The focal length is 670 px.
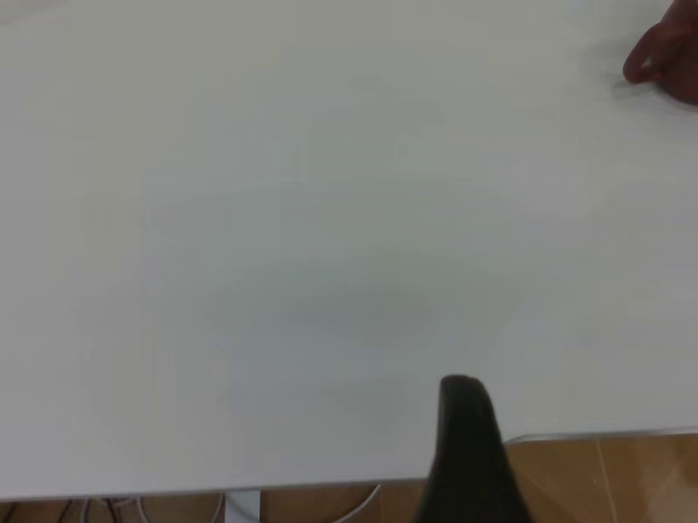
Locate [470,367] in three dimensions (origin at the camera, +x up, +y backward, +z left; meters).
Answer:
(-0.067, -0.455, -0.078)

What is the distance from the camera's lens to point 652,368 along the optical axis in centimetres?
45.3

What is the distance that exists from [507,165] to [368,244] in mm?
132

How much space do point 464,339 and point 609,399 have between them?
101 mm

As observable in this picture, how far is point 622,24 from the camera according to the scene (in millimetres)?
595

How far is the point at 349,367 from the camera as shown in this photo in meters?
0.458

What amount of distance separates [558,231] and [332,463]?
0.238 metres

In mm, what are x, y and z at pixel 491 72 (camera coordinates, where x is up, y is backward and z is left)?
(169, -574, -115)

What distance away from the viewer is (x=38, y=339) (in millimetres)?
473

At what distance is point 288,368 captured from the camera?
45.8 cm

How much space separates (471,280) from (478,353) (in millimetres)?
56

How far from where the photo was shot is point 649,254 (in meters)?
0.492

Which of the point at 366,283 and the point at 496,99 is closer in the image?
the point at 366,283

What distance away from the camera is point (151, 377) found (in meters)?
0.458

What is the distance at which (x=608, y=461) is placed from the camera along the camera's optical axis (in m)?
1.378

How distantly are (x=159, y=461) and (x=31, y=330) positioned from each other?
0.138 meters

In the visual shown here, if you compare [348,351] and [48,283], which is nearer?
[348,351]

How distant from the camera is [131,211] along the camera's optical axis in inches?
20.42

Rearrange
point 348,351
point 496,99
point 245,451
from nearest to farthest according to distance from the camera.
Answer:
point 245,451 < point 348,351 < point 496,99

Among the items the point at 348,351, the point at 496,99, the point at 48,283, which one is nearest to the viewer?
the point at 348,351

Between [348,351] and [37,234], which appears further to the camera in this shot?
[37,234]

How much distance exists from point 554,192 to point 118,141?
0.352 meters

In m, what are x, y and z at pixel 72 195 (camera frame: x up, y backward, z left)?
(0.058, -0.527, 0.222)
